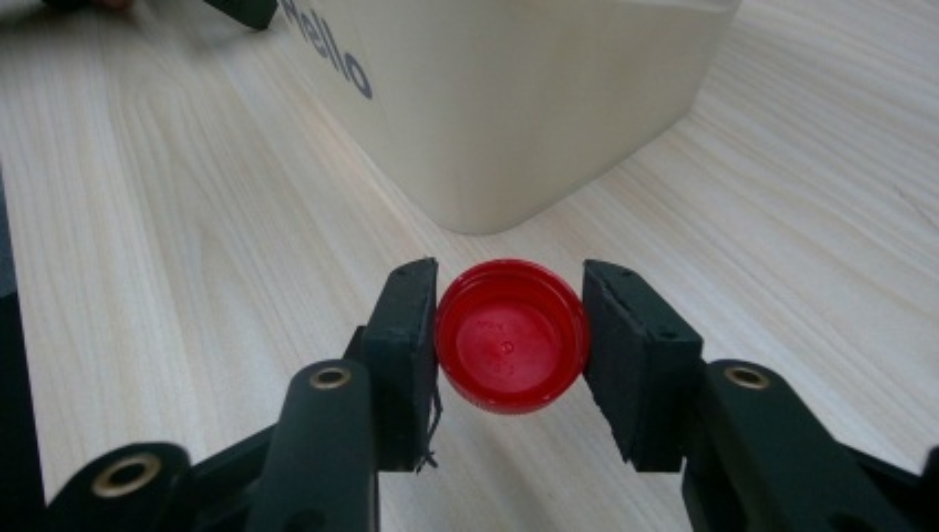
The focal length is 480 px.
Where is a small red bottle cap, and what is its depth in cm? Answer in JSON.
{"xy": [512, 331], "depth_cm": 9.2}
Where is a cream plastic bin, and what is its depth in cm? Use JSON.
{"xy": [497, 96], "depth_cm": 12.7}
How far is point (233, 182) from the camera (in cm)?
20.4
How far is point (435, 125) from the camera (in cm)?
13.9
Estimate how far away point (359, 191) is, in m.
0.197
